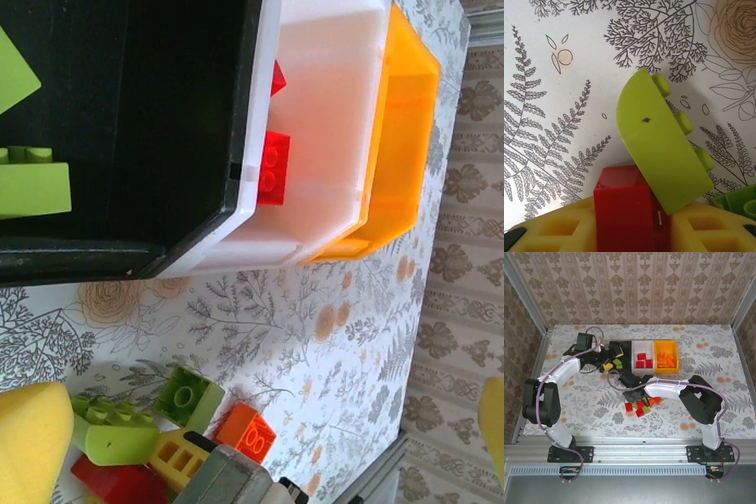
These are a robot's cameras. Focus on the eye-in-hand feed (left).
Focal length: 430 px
### If the end effector wanted to touch the orange block at (247, 430), how should it shift along each of its own axes? Measure in centimetres. Reply in plain English.
The orange block at (247, 430) is 1.7 cm left, 19.4 cm down and 15.5 cm forward.

### Is the black bin at (133, 101) on the gripper's line, within 5 cm?
No.

### Is the gripper going to be short of the black bin at (133, 101) even after moving 18 cm in the direction it points?
No.

